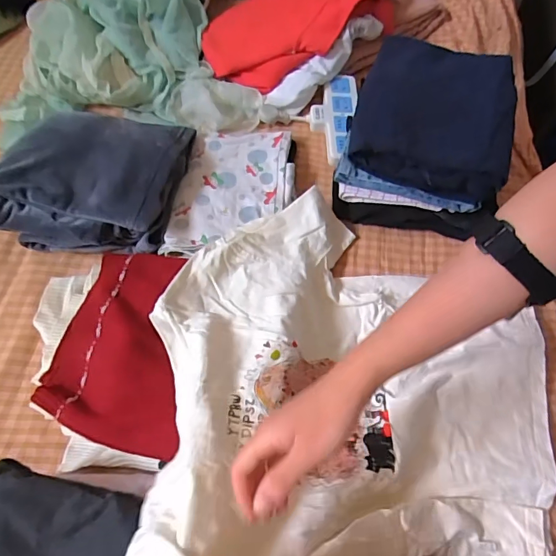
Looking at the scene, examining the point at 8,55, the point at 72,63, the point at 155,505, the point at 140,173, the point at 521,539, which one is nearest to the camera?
the point at 155,505

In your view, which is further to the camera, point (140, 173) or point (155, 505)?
point (140, 173)

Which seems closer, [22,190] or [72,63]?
[22,190]

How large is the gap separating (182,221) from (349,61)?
44.4 cm

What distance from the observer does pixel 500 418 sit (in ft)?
1.711

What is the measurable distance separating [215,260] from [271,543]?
0.302 m

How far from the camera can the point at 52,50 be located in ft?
2.262

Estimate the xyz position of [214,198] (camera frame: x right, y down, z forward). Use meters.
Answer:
(-0.089, -0.116, 0.627)

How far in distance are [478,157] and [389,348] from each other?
0.339 metres

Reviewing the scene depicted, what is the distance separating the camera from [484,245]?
0.300 metres

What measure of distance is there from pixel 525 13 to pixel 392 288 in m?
1.337

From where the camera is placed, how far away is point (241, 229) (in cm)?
59.4

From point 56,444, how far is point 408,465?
39.0cm

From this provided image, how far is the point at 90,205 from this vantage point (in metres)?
0.564

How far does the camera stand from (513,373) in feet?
1.730

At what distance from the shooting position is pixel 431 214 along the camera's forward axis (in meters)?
0.602

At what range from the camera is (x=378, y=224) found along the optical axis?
0.637 m

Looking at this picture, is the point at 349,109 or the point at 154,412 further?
the point at 349,109

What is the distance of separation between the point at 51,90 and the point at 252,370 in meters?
0.569

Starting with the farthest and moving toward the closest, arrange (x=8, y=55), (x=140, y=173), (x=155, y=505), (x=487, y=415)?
(x=8, y=55) > (x=140, y=173) > (x=487, y=415) > (x=155, y=505)

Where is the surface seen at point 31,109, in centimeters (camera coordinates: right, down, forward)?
(-38.0, -26.6, 70.1)

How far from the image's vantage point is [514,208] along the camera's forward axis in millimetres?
290

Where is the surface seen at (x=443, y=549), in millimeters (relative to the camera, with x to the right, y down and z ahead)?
(178, 285, 470)
